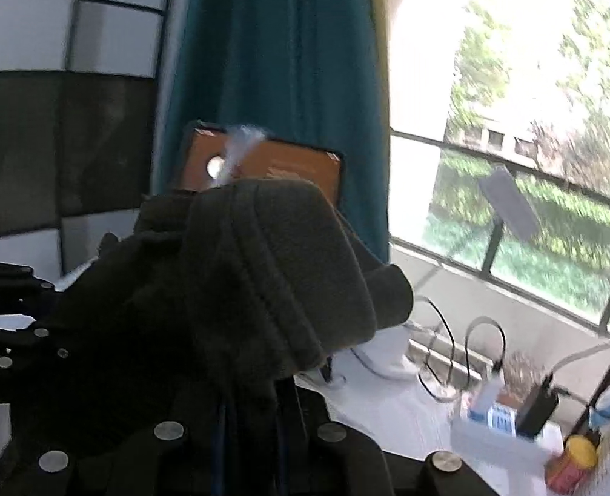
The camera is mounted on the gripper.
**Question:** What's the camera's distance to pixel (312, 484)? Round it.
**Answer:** Around 6 centimetres.

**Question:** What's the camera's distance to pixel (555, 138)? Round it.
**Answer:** Around 144 centimetres.

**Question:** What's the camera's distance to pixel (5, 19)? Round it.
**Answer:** Around 31 centimetres.

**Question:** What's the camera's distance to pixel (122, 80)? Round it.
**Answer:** Around 52 centimetres.

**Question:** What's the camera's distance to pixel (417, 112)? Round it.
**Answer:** Around 187 centimetres.

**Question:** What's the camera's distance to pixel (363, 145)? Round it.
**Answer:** Around 51 centimetres.

